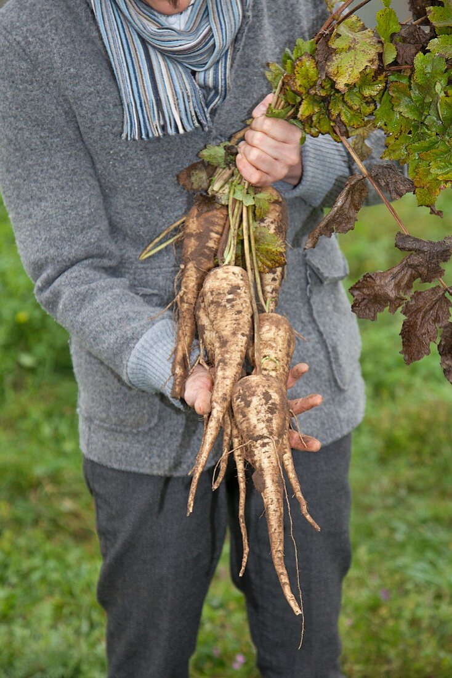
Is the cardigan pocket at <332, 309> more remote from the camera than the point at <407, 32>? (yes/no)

Yes

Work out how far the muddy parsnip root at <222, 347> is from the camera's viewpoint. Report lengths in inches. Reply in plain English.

In this image, the depth of the muddy parsnip root at <222, 347> is roughly 56.9 in.

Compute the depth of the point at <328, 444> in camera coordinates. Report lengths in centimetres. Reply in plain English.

The depth of the point at <328, 444> is 157.4 cm.

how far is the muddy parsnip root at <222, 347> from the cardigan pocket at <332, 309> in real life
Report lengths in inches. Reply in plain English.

The real-world distance between the cardigan pocket at <332, 309> and the muddy parsnip root at <222, 347> is approximately 8.9 in.

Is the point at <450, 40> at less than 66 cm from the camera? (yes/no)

No

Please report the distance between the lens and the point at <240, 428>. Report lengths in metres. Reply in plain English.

The z-distance from the camera to the point at <240, 428> is 1.411 m.

